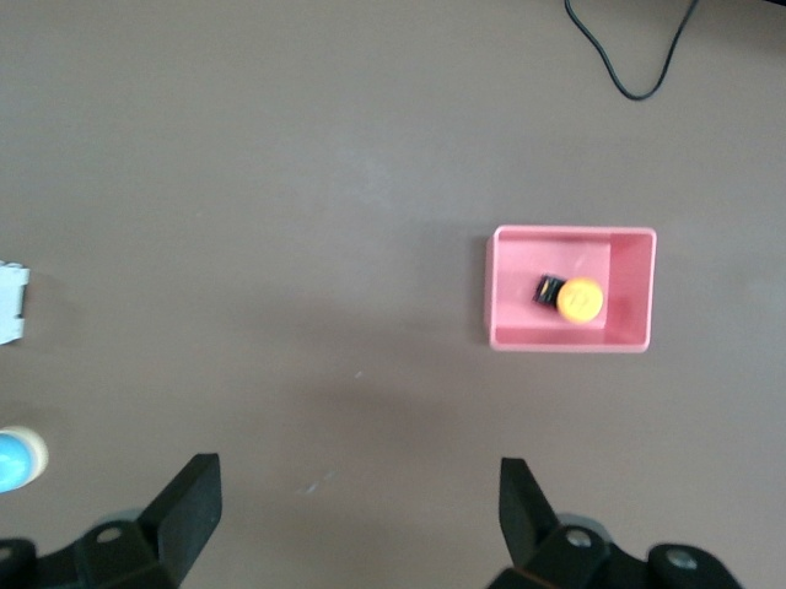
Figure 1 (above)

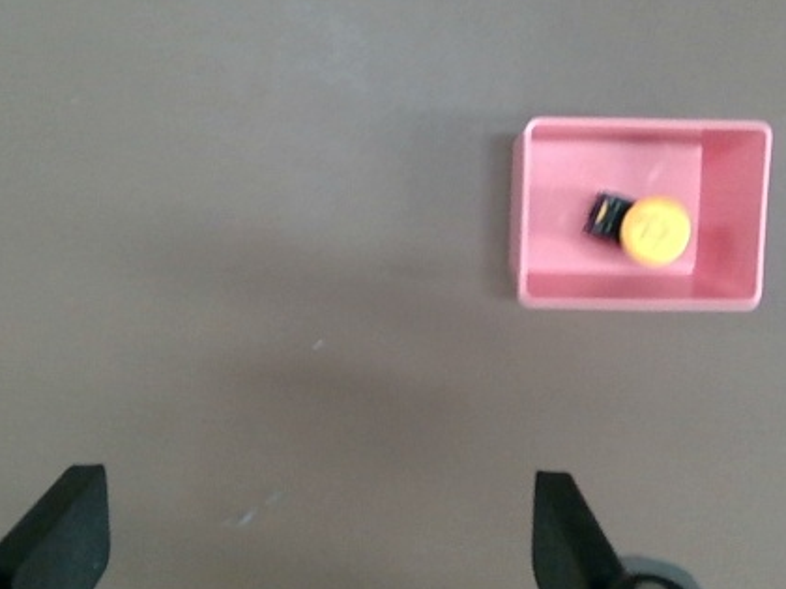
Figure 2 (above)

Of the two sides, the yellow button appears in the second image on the right.
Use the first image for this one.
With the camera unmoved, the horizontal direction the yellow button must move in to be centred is left.
